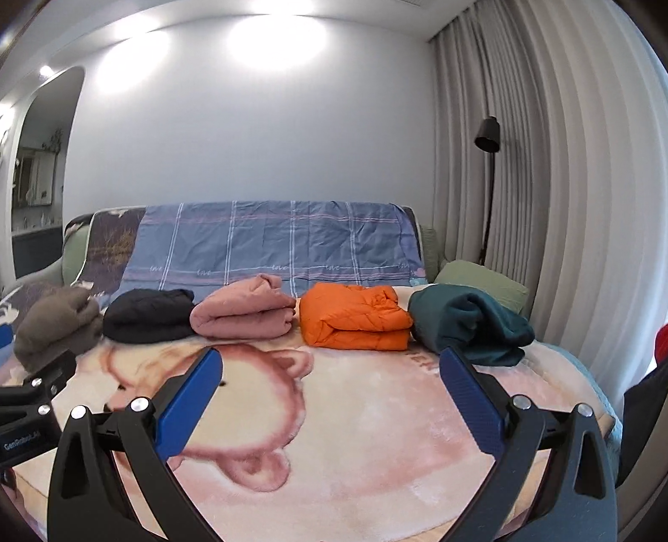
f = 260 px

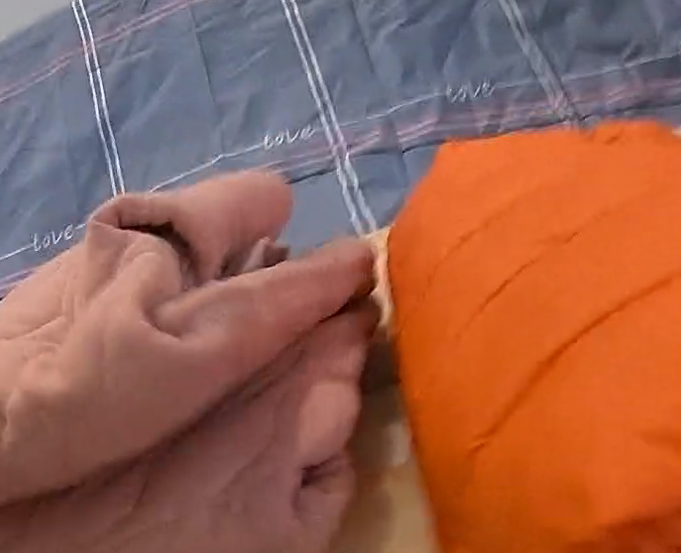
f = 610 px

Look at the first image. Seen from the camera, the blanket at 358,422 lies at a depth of 32.3 centimeters.
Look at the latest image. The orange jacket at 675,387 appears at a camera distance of 9.5 centimeters.
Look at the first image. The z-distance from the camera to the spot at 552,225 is 83.2 centimeters.
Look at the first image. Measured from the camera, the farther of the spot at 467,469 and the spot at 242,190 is the spot at 242,190.
